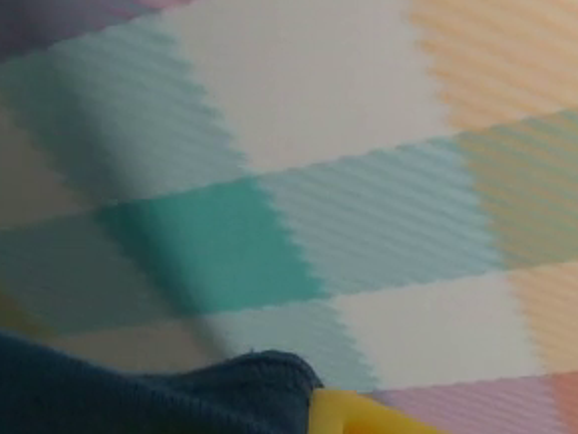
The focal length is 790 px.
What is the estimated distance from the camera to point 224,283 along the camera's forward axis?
39.9 cm

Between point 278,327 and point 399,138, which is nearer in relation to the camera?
point 399,138

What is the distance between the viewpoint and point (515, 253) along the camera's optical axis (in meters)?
0.351

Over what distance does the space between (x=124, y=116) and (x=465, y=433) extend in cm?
28.3

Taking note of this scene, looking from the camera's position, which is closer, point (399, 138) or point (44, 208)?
point (399, 138)

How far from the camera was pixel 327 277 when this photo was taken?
0.383 m

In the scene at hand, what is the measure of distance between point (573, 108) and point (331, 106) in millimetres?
91

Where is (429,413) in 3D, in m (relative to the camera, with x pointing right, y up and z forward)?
(0.081, -0.112, 0.461)

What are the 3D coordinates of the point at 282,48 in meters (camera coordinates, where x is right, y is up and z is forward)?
(-0.002, 0.063, 0.286)

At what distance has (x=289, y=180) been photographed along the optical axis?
33.7 centimetres

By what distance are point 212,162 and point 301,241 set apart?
0.060 metres

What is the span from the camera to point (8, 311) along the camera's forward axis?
1.465 ft

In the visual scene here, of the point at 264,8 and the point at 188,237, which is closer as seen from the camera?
the point at 264,8

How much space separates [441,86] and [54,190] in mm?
185

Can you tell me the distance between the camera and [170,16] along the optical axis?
0.283 m

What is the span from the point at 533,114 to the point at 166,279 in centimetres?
20.2

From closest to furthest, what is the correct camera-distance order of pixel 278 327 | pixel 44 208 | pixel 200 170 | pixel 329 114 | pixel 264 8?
pixel 264 8 < pixel 329 114 < pixel 200 170 < pixel 44 208 < pixel 278 327

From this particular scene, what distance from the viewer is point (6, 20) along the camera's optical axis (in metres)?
0.295

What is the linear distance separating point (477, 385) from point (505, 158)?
0.168 m

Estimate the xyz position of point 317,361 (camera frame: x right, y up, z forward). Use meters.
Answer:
(0.016, -0.078, 0.438)

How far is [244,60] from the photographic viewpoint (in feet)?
0.962

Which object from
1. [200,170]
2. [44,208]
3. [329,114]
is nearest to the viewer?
[329,114]

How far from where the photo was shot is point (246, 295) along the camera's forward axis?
40.3cm
